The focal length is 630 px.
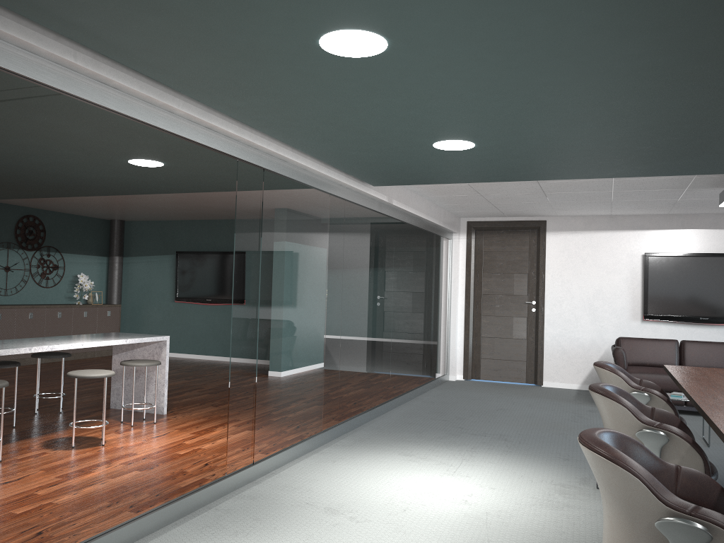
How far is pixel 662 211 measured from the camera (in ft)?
24.0

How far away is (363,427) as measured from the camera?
5307 mm

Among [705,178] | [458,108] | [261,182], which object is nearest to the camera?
[458,108]

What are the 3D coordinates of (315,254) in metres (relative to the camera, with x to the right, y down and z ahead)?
(-0.33, -0.12, 4.52)

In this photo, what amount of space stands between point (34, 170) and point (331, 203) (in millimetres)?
2398

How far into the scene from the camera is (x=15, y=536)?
2812 mm

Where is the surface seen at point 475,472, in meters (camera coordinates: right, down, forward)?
(0.73, 1.30, 4.05)

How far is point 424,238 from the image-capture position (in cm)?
720

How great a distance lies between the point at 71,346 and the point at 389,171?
266 cm

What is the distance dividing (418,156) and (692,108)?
1.65m

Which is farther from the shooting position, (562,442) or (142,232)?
(142,232)

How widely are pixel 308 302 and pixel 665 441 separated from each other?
2545mm

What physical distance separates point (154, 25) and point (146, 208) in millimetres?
7104

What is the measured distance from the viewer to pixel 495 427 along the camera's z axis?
5.47 m

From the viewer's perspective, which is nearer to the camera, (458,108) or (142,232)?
(458,108)

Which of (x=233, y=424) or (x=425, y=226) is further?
(x=425, y=226)

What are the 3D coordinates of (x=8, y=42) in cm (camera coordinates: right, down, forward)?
(-122, -79, 217)

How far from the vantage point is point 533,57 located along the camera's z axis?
2.32 metres

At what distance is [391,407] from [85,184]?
3521 mm

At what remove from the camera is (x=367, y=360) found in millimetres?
5534

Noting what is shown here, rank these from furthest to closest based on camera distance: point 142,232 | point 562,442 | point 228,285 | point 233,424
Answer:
point 142,232 > point 228,285 > point 562,442 > point 233,424

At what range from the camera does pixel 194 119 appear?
3.10m

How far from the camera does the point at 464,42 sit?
220 cm
